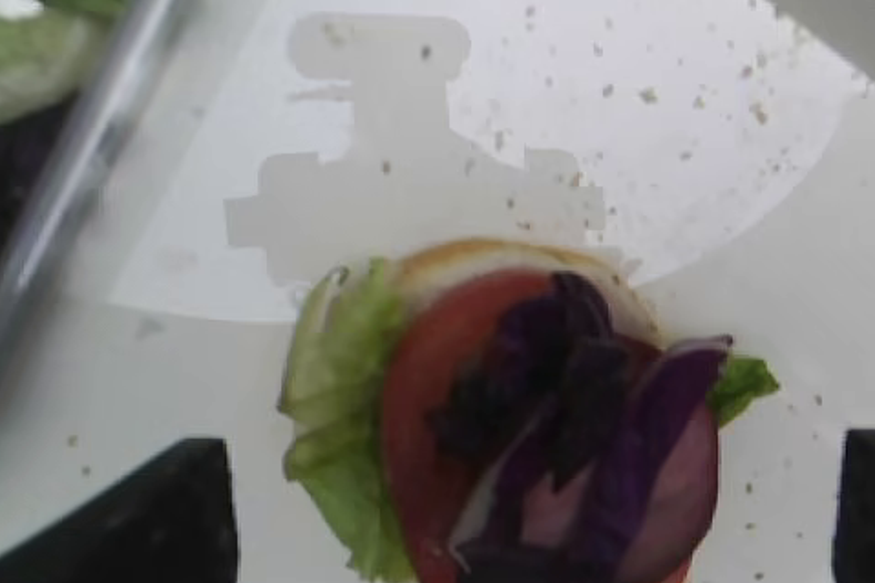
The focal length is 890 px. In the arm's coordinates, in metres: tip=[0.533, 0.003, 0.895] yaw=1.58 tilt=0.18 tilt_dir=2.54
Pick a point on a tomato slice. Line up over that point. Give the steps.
Tomato slice: at (430, 487)
Where the gripper would land: (502, 363)
Error right in the picture ≈ -0.015 m
Error up in the picture ≈ -0.030 m
Picture right, in the arm's axes = (cos(yaw), sin(yaw)) = (cos(1.58), sin(1.58)) = (-0.009, 1.000)
Picture up, in the arm's axes = (-sin(yaw), cos(yaw)) = (-1.000, -0.009)
Move = error right * picture right + error up * picture up = -0.015 * (-0.009, 1.000) + (-0.030) * (-1.000, -0.009) = (0.030, -0.015) m
Goal = tip + move = (0.533, 0.003) + (0.030, -0.015) = (0.563, -0.012) m
Length of the move = sqrt(0.030^2 + (-0.015)^2) = 0.034 m
Lined up to begin with (within 0.02 m)? 0.034 >= 0.02, so no
